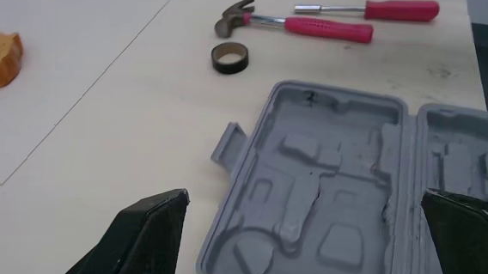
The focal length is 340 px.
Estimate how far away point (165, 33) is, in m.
0.42
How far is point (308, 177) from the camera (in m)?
0.26
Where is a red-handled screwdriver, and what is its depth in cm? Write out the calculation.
Location: (413, 11)
Edges: (295, 6), (438, 11)
Size in the image = √((438 − 295)² + (11 − 6)²) = 143 px
True size ≈ 17.5 cm
Distance from the camera = focal length × true size / size in the image = 340 × 17.5 / 143 = 41.6 cm
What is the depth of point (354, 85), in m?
0.34
